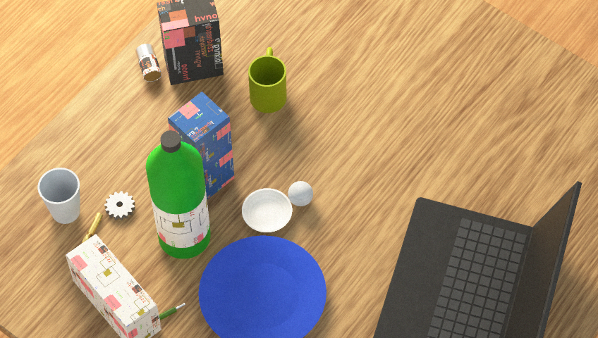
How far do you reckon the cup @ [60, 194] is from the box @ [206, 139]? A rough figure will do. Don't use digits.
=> Thirty centimetres.
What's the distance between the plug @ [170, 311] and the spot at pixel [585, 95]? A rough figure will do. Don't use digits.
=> Eighty-three centimetres.
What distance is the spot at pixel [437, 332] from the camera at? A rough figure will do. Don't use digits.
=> Two hundred forty-three centimetres.
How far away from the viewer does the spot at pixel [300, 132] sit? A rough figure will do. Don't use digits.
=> Two hundred sixty-four centimetres.
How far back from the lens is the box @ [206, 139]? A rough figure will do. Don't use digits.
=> Two hundred forty-one centimetres.
